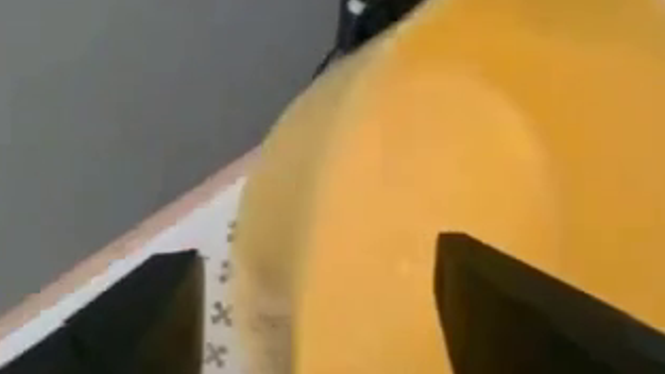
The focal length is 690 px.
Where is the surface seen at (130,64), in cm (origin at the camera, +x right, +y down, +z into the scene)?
(-36.6, -22.0, 119.8)

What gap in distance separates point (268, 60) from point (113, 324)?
116.8 centimetres

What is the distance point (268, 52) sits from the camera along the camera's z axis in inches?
47.90

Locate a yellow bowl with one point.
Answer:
(564, 198)

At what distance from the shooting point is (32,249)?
114.4 cm

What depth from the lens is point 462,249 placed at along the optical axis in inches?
4.05

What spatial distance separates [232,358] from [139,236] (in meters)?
0.045

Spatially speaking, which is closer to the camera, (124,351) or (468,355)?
(124,351)

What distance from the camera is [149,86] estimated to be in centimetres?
119.5

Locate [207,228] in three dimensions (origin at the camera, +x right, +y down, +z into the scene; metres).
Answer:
(-0.036, 0.012, 0.194)

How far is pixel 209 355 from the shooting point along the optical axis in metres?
0.190

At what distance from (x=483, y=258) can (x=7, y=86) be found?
1.257 metres

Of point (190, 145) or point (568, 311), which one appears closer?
point (568, 311)

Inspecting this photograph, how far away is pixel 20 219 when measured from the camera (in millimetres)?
1149

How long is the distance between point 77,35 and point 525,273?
1.245 meters

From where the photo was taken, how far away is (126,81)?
1.194 metres

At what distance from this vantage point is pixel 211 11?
4.002ft
